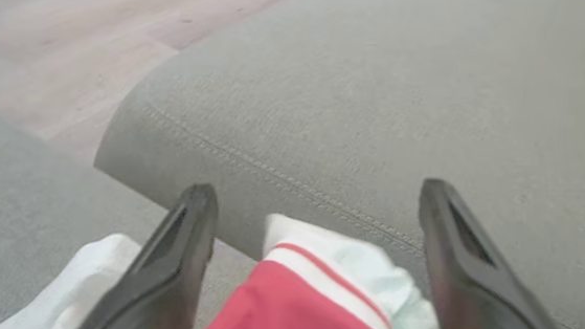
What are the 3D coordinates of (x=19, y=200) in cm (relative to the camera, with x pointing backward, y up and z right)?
(-30.3, -2.1, -15.8)

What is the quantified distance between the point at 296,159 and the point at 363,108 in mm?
95

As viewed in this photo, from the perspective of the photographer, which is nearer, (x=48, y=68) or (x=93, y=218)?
(x=93, y=218)

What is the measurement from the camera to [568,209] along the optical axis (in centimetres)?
44.9

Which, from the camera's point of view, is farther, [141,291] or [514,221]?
[514,221]

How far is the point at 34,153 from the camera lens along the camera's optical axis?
1.146 ft

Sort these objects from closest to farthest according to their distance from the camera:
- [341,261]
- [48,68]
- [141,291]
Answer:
[141,291] < [341,261] < [48,68]

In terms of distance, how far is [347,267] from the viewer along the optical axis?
0.21 metres

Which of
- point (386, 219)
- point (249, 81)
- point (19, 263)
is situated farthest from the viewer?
point (249, 81)

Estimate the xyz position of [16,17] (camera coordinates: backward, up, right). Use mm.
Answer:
(-1193, 338, -634)

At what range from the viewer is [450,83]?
558 mm

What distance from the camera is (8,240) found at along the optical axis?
0.902 feet

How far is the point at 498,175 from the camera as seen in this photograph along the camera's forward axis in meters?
0.46

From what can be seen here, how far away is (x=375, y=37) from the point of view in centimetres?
61.9

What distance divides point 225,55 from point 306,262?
368 mm

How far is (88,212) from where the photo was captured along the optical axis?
31.3cm

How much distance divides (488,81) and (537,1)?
0.47 m

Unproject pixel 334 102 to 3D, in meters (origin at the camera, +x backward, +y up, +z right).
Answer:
(-0.491, 0.060, 0.040)

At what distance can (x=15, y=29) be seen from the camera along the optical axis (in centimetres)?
114.8

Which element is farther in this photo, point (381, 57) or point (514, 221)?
point (381, 57)

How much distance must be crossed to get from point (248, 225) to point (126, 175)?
12.9cm

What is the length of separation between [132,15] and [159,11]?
83mm

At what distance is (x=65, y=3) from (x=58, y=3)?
0.02 meters
